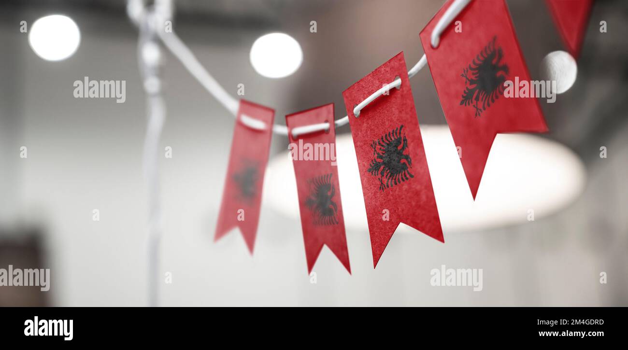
If you measured the blurred ceiling light seen at <496, 193> with a tape, what would you get along its longest side? Use cm.
About 70 cm
depth from camera for the blurred ceiling light seen at <496, 193>
Use cm.
About 131 cm
